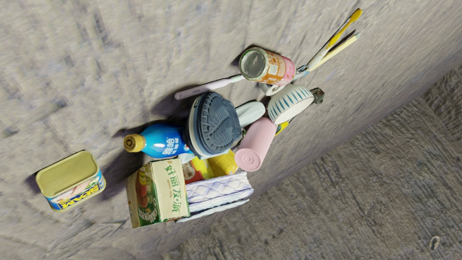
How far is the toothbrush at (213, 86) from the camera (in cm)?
78.1
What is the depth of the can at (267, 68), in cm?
79.5
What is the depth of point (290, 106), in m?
1.02
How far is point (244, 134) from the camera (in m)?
1.18
